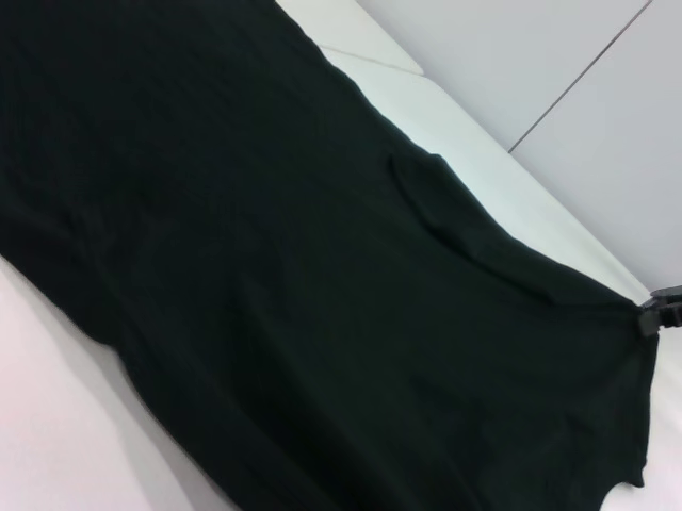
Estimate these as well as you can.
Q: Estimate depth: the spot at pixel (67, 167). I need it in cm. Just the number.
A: 31.6
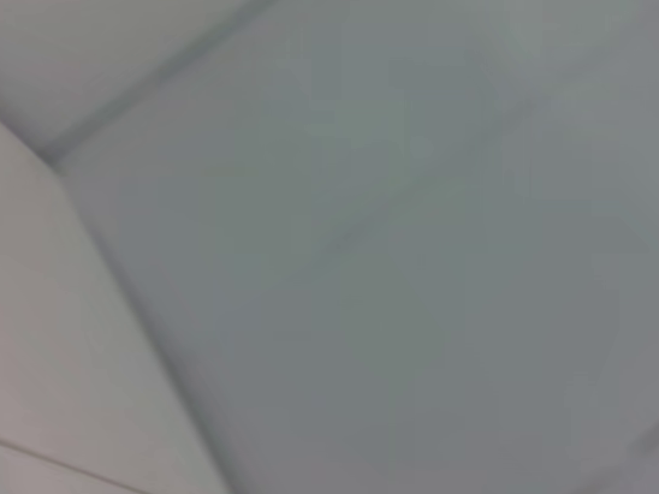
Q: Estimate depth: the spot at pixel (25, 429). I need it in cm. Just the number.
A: 47.1
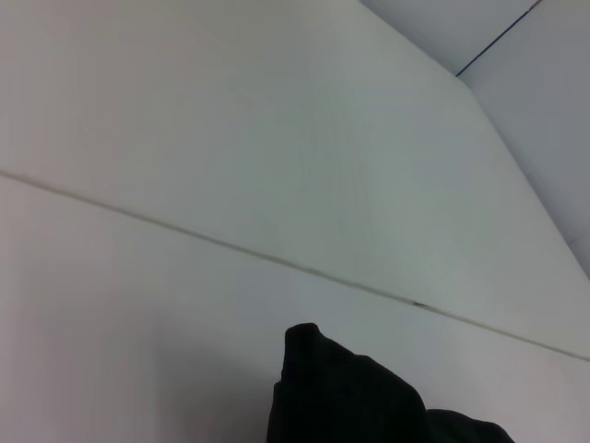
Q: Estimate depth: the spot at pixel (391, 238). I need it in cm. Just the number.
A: 45.5
